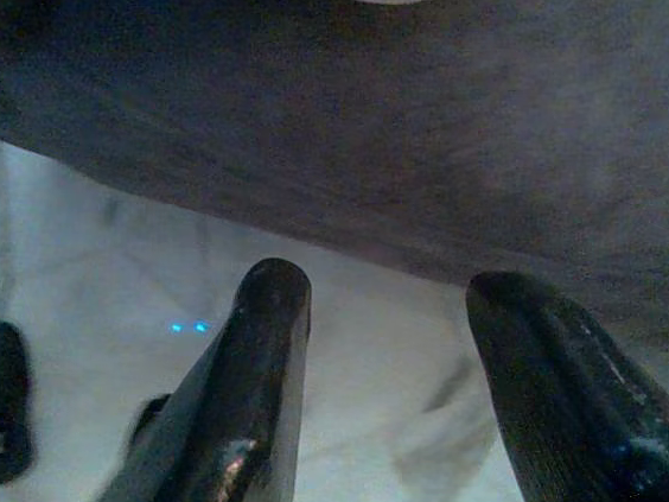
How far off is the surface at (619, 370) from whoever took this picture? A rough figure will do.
about 6 centimeters

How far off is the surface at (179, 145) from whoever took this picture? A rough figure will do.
about 26 centimeters

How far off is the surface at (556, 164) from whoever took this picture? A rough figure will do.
about 25 centimeters

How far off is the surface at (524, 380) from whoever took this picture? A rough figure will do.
about 8 centimeters

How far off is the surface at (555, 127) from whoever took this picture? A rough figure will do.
about 24 centimeters

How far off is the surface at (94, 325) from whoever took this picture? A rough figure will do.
about 60 centimeters

